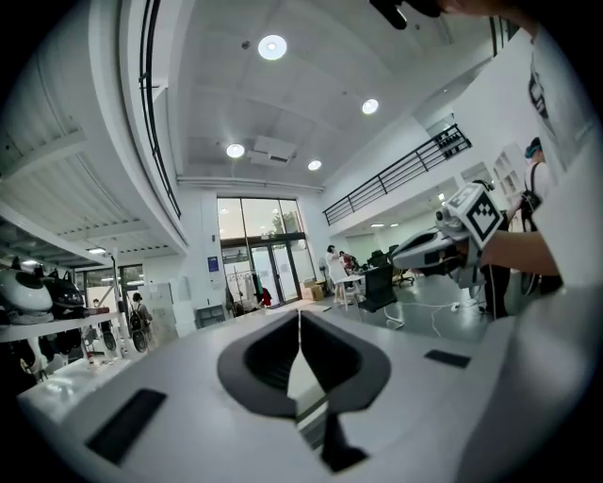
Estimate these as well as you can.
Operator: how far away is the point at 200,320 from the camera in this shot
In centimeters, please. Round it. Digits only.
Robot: 304
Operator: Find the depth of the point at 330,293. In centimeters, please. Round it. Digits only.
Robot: 502
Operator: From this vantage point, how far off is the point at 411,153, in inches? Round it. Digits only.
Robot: 131
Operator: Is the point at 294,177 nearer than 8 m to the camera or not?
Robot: Yes
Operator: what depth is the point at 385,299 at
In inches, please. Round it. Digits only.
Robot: 67
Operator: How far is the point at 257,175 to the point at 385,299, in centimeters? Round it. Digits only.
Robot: 558
